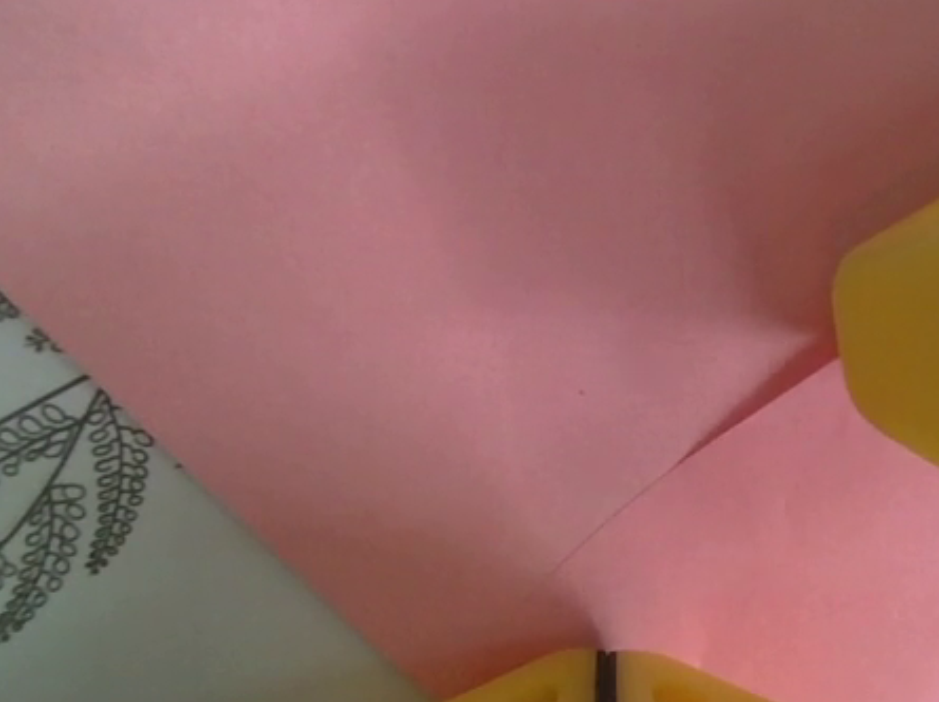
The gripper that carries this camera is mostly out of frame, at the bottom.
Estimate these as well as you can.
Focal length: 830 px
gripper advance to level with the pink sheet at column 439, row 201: 1.2 cm
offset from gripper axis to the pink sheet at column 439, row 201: 1.7 cm to the left, 5.3 cm up
